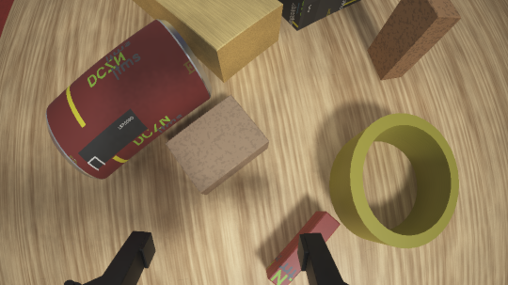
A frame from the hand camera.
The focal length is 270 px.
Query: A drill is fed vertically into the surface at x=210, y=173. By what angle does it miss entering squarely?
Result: 0 deg
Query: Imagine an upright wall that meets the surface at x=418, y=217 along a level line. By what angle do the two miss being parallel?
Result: 0 deg
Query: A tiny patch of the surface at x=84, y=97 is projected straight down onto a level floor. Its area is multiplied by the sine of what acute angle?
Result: 88 deg
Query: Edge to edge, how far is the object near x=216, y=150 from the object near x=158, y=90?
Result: 0.7 cm
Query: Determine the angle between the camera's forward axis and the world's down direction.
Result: 14 deg
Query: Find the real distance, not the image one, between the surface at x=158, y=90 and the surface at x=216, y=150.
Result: 5.8 cm
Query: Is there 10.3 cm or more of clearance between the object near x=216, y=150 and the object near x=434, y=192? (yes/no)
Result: no
